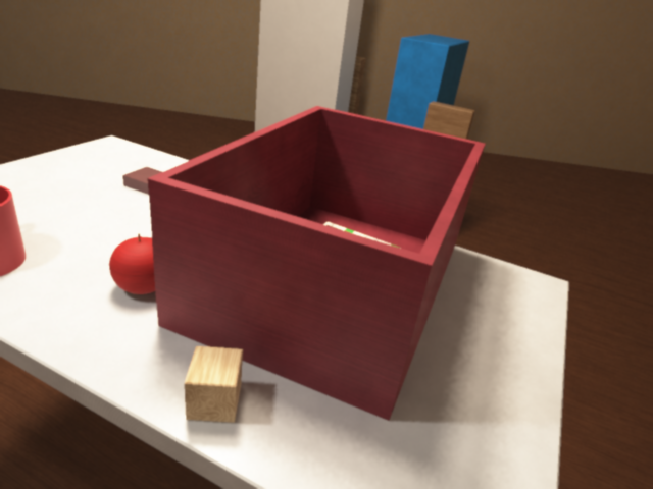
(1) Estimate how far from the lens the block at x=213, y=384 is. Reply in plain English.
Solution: The camera depth at the block at x=213, y=384 is 38.6cm.
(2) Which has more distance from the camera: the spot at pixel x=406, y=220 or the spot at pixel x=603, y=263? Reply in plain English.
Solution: Between the spot at pixel x=603, y=263 and the spot at pixel x=406, y=220, the object deeper in the scene is the spot at pixel x=603, y=263.
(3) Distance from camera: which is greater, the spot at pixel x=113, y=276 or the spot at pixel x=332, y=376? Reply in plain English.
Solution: Of the spot at pixel x=113, y=276 and the spot at pixel x=332, y=376, the one farther from the camera is the spot at pixel x=113, y=276.
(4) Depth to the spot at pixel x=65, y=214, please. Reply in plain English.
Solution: From the viewpoint of this photo, the spot at pixel x=65, y=214 is 68.6cm away.
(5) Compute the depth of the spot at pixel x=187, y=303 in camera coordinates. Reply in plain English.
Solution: The distance between the lens and the spot at pixel x=187, y=303 is 47.0cm.
